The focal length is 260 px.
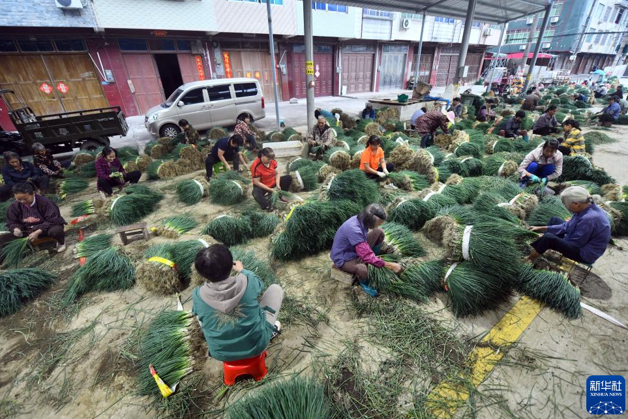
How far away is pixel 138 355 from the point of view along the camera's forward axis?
7.65 feet

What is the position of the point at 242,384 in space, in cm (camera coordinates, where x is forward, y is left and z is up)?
(210, 57, -139)

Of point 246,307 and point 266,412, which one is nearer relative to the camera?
point 266,412

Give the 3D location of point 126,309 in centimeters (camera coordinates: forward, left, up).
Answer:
(283, 203, -107)

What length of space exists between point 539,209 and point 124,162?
855 centimetres

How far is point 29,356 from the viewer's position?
7.92 ft

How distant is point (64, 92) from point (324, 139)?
12.1 metres

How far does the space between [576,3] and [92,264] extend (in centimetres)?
5093

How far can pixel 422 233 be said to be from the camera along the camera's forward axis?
381 centimetres

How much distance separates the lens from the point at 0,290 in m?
2.79

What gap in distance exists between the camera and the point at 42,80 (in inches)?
419

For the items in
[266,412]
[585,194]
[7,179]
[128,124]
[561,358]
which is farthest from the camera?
[128,124]

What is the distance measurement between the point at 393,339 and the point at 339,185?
205cm

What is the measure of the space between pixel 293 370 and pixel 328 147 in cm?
516

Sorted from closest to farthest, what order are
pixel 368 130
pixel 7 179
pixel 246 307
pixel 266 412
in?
pixel 266 412
pixel 246 307
pixel 7 179
pixel 368 130

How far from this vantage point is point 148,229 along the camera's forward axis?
4.12m

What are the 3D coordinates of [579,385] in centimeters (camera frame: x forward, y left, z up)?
(205, -205, -136)

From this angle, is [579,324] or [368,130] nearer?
[579,324]

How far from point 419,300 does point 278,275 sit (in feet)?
5.30

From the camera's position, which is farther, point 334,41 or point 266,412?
point 334,41

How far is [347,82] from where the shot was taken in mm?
19191

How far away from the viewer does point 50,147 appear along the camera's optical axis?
24.2ft

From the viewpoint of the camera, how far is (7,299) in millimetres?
2791
